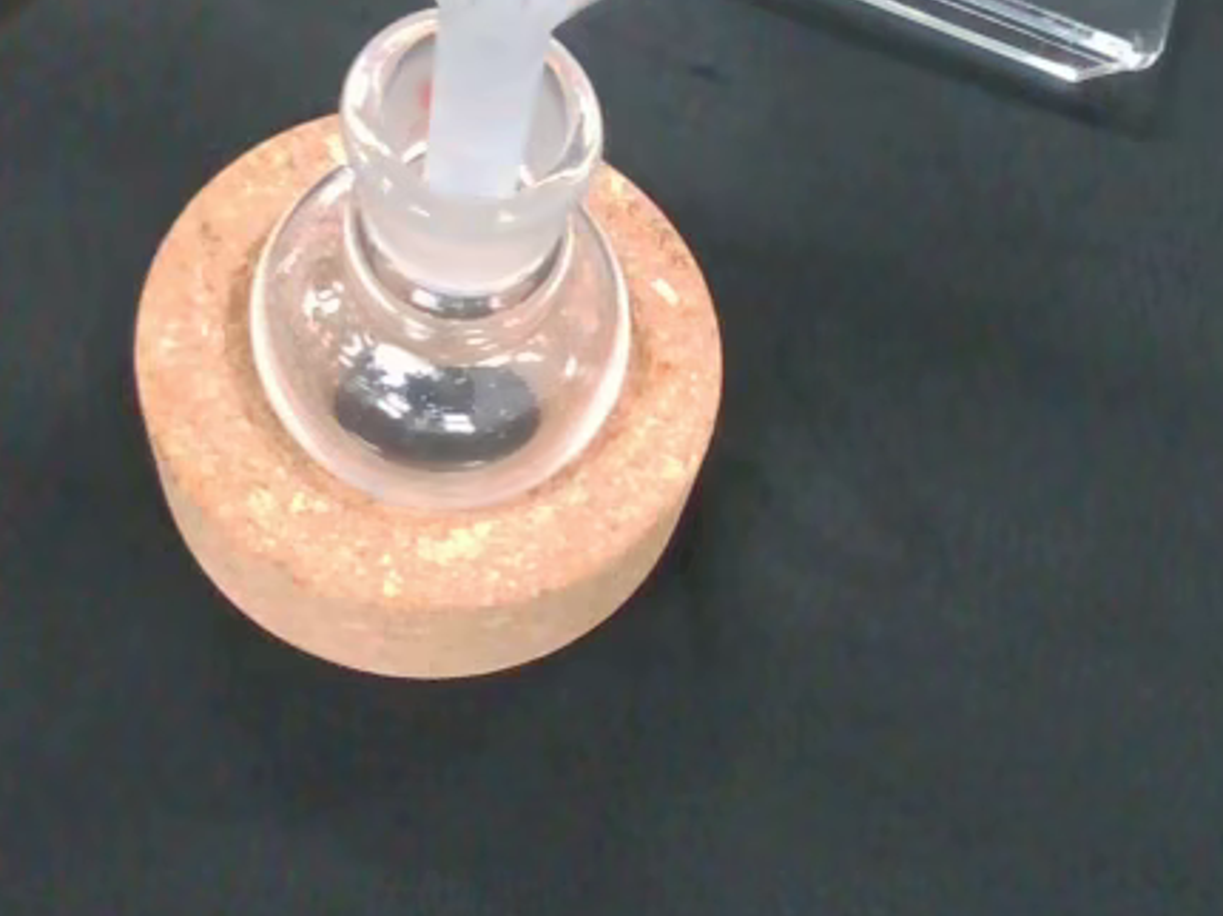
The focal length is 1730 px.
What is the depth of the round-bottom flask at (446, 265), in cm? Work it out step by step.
Physical size ≈ 4.6 cm
Edge pixels: (283, 224), (627, 312)
Size in pixels = √((627 - 283)² + (312 - 224)²) = 355 px
Distance from the camera = focal length × physical size / size in pixels = 1730 × 4.6 / 355 = 22.4 cm
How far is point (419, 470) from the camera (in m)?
0.226
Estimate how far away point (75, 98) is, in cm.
27.2
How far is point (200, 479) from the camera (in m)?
0.222
